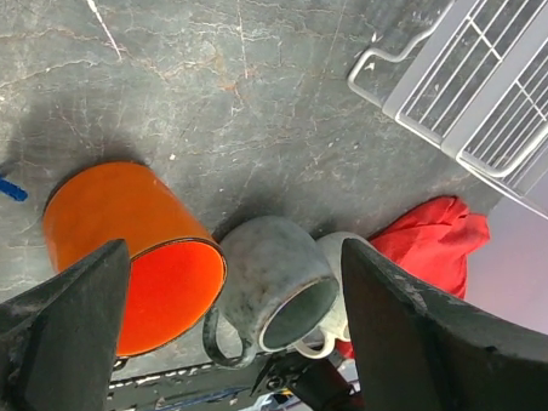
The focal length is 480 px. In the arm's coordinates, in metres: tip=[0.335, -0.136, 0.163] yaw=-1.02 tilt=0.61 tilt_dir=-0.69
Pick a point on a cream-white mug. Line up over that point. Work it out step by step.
Cream-white mug: at (331, 332)
Where the gripper would land: (74, 69)
Offset right in the picture ≈ 0.161 m
Offset up in the picture ≈ -0.292 m
Picture right, in the arm's axes = (cos(yaw), sin(yaw)) = (cos(-1.02), sin(-1.02)) = (0.523, -0.852)
Picture up, in the arm's axes = (-sin(yaw), cos(yaw)) = (0.852, 0.523)
Move = offset right × picture right + offset up × picture up = 0.161 × (0.523, -0.852) + (-0.292) × (0.852, 0.523) = (-0.165, -0.290) m
Target = tip + move = (0.335, -0.136) + (-0.165, -0.290) = (0.170, -0.426) m
Distance to move = √((-0.165)² + (-0.290)²) = 0.334 m
Lined up before moving (within 0.02 m)? 0.334 ≥ 0.02, so no
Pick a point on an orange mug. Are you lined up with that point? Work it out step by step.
Orange mug: at (115, 199)
Where the gripper would land: (74, 69)
Offset right in the picture ≈ -0.004 m
Offset up in the picture ≈ -0.061 m
Picture right, in the arm's axes = (cos(yaw), sin(yaw)) = (cos(-1.02), sin(-1.02)) = (0.523, -0.852)
Picture up, in the arm's axes = (-sin(yaw), cos(yaw)) = (0.852, 0.523)
Move = offset right × picture right + offset up × picture up = -0.004 × (0.523, -0.852) + (-0.061) × (0.852, 0.523) = (-0.054, -0.028) m
Target = tip + move = (0.335, -0.136) + (-0.054, -0.028) = (0.281, -0.164) m
Distance to move = √((-0.054)² + (-0.028)²) = 0.061 m
Lined up (within 0.02 m)? 0.061 ≥ 0.02, so no
